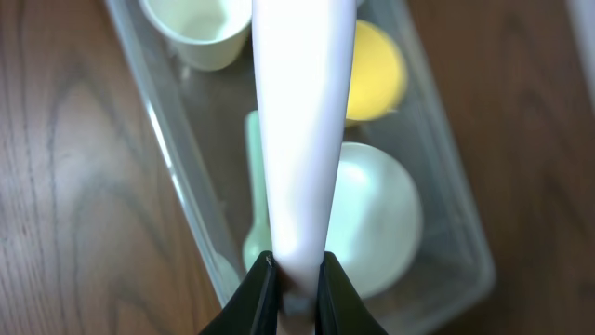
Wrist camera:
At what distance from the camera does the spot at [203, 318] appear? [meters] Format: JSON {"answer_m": 0.269}
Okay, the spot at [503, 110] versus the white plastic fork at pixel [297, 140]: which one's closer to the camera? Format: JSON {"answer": "white plastic fork at pixel [297, 140]"}
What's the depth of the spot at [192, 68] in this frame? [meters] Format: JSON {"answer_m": 0.276}
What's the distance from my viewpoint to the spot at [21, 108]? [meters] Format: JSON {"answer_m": 0.248}
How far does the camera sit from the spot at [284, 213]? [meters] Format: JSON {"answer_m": 0.087}
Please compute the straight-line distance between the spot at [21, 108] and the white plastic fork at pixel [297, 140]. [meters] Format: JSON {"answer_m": 0.288}
